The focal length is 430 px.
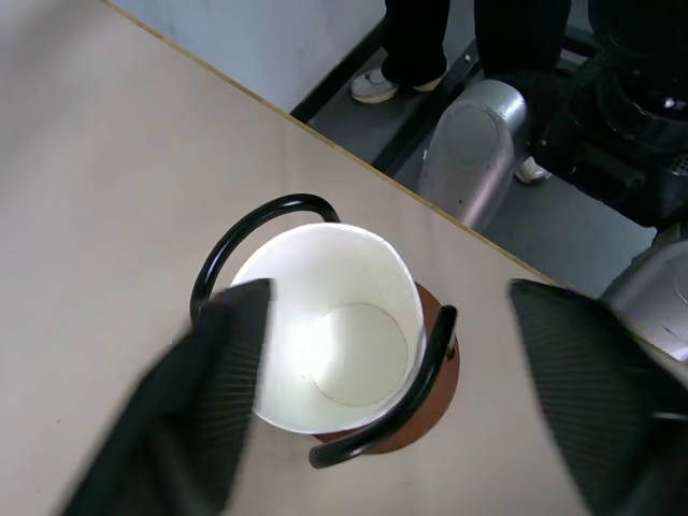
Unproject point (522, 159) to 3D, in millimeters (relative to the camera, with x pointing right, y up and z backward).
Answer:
(162, 91, -387)

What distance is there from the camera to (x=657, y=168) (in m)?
0.287

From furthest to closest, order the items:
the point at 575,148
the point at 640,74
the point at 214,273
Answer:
the point at 575,148 > the point at 640,74 > the point at 214,273

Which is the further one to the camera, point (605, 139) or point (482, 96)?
point (482, 96)

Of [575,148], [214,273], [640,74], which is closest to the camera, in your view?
[214,273]

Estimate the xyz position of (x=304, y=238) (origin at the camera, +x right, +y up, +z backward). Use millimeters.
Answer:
(-16, 8, -168)

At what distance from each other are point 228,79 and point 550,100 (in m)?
0.267

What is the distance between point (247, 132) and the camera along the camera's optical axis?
32.2cm

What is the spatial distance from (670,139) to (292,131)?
254 mm

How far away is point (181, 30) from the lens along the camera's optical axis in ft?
2.275

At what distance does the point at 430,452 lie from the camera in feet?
0.741

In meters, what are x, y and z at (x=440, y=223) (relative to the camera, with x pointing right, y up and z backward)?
(0.061, 0.023, -0.273)

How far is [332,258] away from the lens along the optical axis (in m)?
0.178

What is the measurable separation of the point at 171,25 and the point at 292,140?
523 mm

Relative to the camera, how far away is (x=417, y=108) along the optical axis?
1.051 metres

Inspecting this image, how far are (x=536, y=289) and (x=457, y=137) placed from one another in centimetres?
32.6

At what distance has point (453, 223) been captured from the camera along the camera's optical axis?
0.272 meters

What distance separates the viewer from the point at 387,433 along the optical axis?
0.429 feet

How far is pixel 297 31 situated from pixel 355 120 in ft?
0.839

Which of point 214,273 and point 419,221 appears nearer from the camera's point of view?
point 214,273

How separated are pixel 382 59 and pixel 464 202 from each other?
2.571 feet

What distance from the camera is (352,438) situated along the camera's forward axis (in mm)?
136

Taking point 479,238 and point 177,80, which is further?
point 177,80
